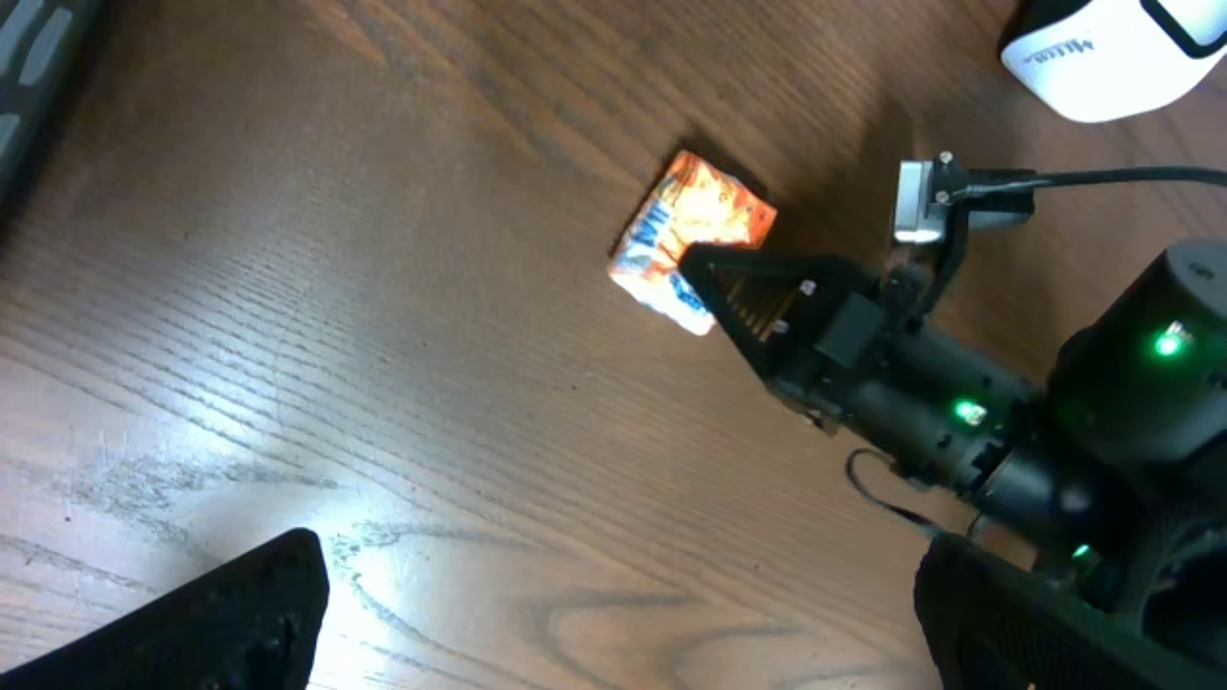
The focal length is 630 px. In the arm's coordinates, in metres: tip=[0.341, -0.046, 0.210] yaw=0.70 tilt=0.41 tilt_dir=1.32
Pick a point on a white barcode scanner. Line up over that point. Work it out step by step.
White barcode scanner: pixel (1109, 56)
Where the gripper would land: (460, 320)
Gap right in the image ≈ 0.326 m
Gap up in the image ≈ 0.135 m
Image right, in the arm's axes = (cos(yaw), sin(yaw)) = (cos(0.70), sin(0.70)) = (0.765, 0.644)
Image up, in the arm's axes = (-sin(yaw), cos(yaw)) = (-0.644, 0.765)
Move = gap right × image right + gap up × image up = 0.326 × (0.765, 0.644) + 0.135 × (-0.644, 0.765) = (0.162, 0.313) m
Target = tip + move = (0.341, -0.046) + (0.162, 0.313) = (0.503, 0.267) m
Length of the move = √(0.162² + 0.313²) = 0.352 m
Lined up already (within 0.02 m)? 0.352 ≥ 0.02, so no
